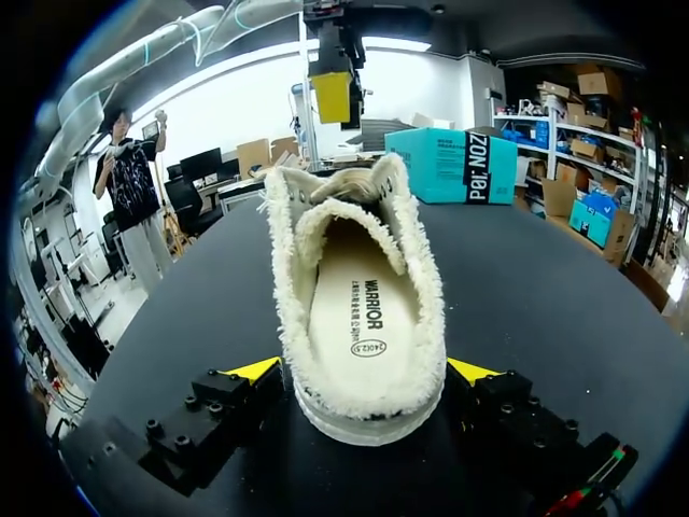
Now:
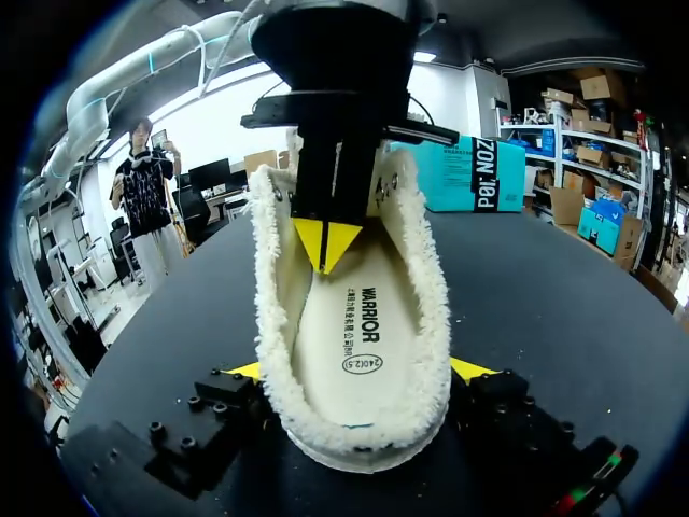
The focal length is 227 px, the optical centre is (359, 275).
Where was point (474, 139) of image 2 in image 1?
[467, 134]
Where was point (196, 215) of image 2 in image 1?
[188, 206]
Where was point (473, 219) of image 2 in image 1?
[465, 210]
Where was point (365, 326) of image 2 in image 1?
[369, 315]
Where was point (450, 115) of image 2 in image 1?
[444, 104]
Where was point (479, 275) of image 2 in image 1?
[470, 266]
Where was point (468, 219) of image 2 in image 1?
[460, 210]
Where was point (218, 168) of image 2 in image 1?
[209, 158]
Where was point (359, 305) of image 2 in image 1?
[363, 296]
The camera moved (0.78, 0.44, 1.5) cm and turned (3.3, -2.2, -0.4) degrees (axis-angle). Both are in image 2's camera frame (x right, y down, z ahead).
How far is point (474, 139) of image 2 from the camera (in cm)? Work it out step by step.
In image 1: (467, 134)
Lens distortion: too large to triangulate
Depth by eye ≈ 31.0 cm
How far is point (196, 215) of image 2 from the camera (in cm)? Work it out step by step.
In image 1: (188, 206)
Lens distortion: too large to triangulate
Depth by eye ≈ 173.3 cm
